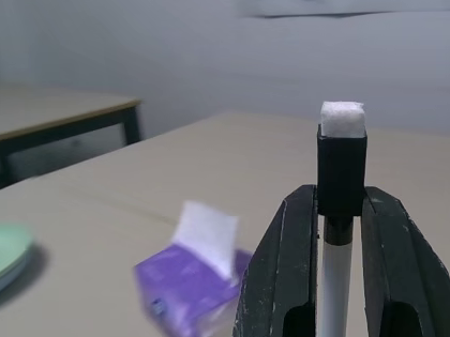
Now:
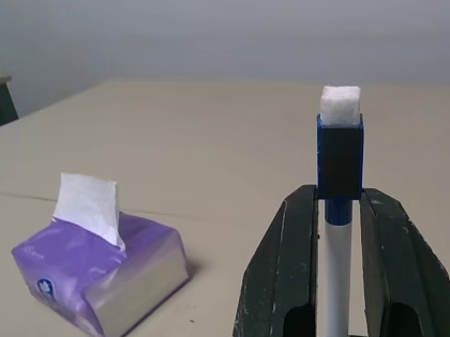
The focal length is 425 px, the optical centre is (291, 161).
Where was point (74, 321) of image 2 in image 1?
out of view
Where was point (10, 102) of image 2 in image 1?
[139, 123]
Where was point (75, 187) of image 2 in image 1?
[196, 216]
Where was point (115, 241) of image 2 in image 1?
[227, 275]
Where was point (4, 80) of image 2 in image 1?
[137, 103]
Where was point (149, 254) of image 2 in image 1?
hidden
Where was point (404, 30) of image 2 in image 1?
out of view
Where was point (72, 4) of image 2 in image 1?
[201, 41]
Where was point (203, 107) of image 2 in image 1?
[310, 147]
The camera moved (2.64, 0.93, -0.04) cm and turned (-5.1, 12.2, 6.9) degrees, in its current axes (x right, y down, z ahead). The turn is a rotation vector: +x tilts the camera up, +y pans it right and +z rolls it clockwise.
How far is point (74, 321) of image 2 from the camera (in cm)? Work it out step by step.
In image 1: out of view, so can't triangulate
Depth by eye ~ 35.4 cm
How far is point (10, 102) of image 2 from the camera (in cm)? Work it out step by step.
In image 1: (139, 123)
Lens distortion: small
Without the rotation = (139, 123) rotated by (5.1, -12.2, -6.9) degrees = (18, 105)
Disparity in x = 18 - 10 = 8 px, too small to triangulate
Depth by eye ~ 134.9 cm
